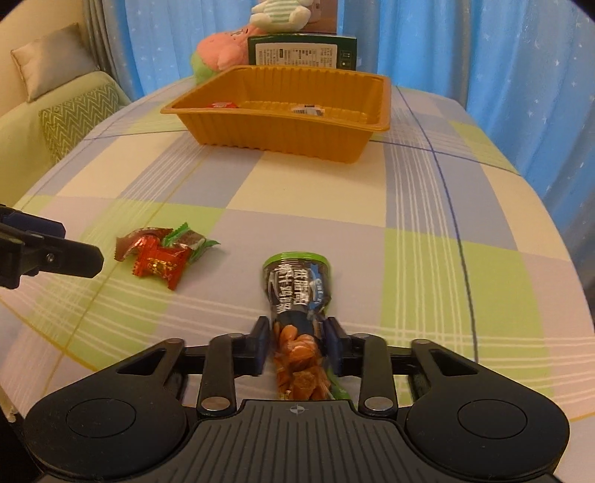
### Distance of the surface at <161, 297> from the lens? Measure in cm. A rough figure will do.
approximately 19 centimeters

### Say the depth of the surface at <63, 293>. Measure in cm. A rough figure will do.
approximately 18 centimeters

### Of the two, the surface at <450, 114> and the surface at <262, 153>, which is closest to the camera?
the surface at <262, 153>

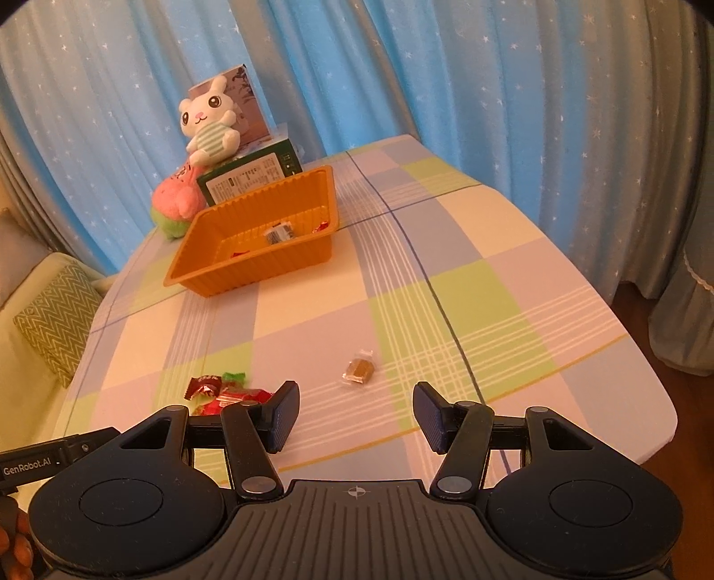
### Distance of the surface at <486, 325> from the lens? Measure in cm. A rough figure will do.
approximately 31 centimeters

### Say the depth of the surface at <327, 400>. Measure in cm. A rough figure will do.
approximately 30 centimeters

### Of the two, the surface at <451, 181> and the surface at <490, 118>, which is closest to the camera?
the surface at <451, 181>

